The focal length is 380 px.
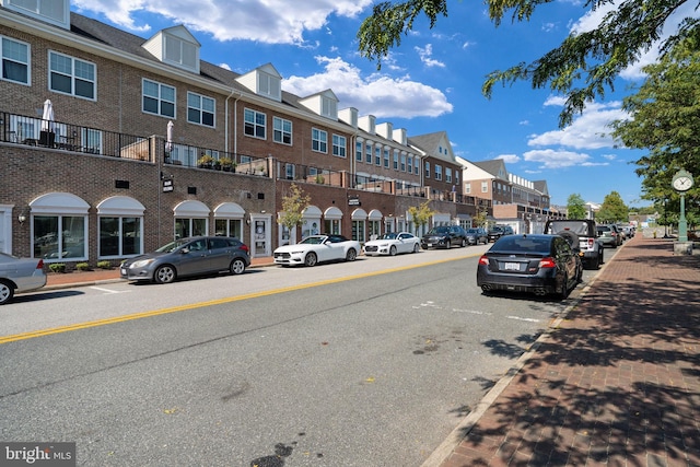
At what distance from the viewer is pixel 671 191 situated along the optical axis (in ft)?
66.1

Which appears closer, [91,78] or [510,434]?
[510,434]

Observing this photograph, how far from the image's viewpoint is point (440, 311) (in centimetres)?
796

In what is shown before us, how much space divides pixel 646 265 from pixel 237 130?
2249cm

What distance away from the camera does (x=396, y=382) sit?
4.32 m

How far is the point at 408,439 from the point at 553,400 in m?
1.54

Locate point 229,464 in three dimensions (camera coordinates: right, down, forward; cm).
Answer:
(-89, 169, 279)

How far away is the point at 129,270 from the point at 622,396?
1310 cm

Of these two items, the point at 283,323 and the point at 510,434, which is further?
the point at 283,323

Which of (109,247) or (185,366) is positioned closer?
(185,366)

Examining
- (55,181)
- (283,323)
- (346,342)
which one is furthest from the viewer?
(55,181)

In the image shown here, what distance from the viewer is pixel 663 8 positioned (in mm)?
5344

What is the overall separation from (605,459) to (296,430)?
2354 millimetres

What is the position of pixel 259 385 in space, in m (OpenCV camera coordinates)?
(-0.99, 1.67, 4.19)

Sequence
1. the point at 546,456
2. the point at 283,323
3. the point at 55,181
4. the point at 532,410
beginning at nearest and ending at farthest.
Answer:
the point at 546,456, the point at 532,410, the point at 283,323, the point at 55,181

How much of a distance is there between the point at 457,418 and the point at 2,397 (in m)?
4.56

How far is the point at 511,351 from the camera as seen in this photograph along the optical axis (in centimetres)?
544

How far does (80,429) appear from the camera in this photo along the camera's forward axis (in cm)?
327

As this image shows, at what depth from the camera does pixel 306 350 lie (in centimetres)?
537

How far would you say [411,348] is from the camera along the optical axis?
18.1ft

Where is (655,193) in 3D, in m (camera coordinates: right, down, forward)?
(16.87, -2.23, 21.00)

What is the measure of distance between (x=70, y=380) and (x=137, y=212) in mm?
13977

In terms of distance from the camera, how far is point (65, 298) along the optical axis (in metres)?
10.0
